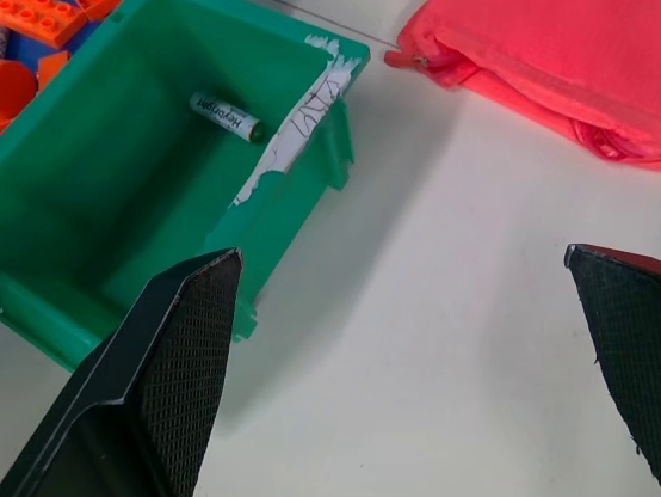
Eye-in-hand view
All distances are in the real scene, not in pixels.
Give me the direct distance from the point at (609,255) to the point at (538,436). -> 15.5 centimeters
I want to know how far the point at (609,255) is from the camera. -> 9.0 centimeters
What depth does the camera see the point at (495,104) at? -> 27.6 centimeters
